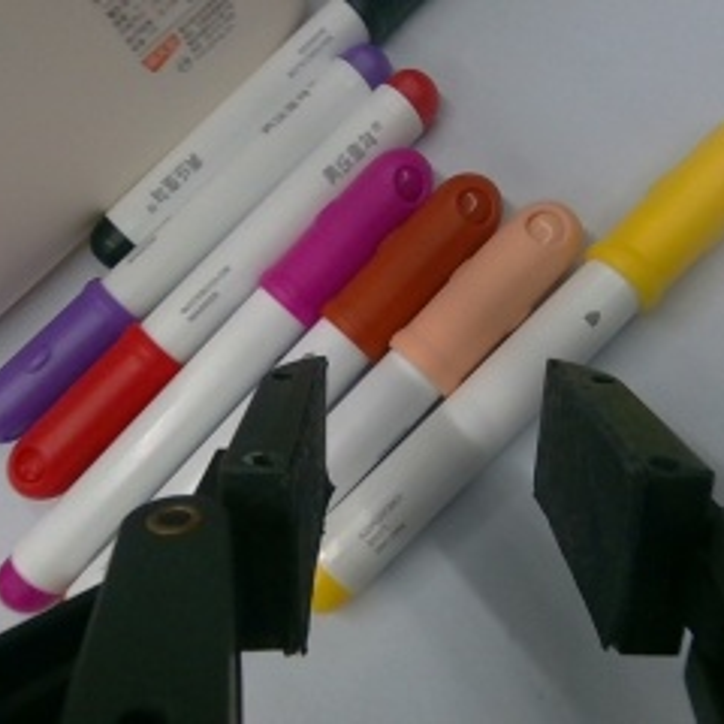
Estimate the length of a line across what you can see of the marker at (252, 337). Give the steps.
True span ~ 13.2 cm
Edges: (7, 604), (420, 156)
Span in pixels = sqrt((420 - 7)**2 + (604 - 156)**2) = 609 px
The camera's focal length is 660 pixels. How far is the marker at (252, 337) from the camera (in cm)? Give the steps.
Depth = focal length * true span / span in pixels = 660 * 13.2 / 609 = 14.3 cm
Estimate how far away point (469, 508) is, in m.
0.134
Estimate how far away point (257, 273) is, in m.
0.148
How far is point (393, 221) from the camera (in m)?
0.144
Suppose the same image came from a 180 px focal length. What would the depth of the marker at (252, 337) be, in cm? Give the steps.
Depth = focal length * true span / span in pixels = 180 * 13.2 / 609 = 3.9 cm
